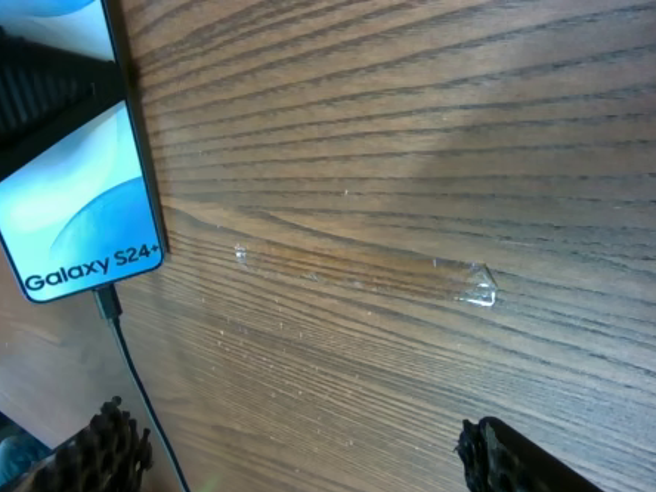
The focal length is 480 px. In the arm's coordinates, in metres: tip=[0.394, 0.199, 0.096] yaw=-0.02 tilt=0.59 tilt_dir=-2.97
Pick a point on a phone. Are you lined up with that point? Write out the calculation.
Phone: pixel (73, 209)
Going straight down, the gripper lands at: (477, 237)
Gap right in the image ≈ -0.193 m
Gap up in the image ≈ -0.023 m, ignoring height (the point only appears above the landing spot because of the viewpoint)
Image right, in the arm's axes = (cos(yaw), sin(yaw)) = (cos(-0.02), sin(-0.02)) = (1.000, -0.020)
Image up, in the arm's axes = (-sin(yaw), cos(yaw)) = (0.020, 1.000)
Move = gap right × image right + gap up × image up = -0.193 × (1.000, -0.020) + (-0.023) × (0.020, 1.000) = (-0.193, -0.019) m
Target = tip + move = (0.394, 0.199) + (-0.193, -0.019) = (0.201, 0.180) m
Length of the move = √((-0.193)² + (-0.019)²) = 0.194 m
Lined up (within 0.02 m)? 0.194 ≥ 0.02, so no
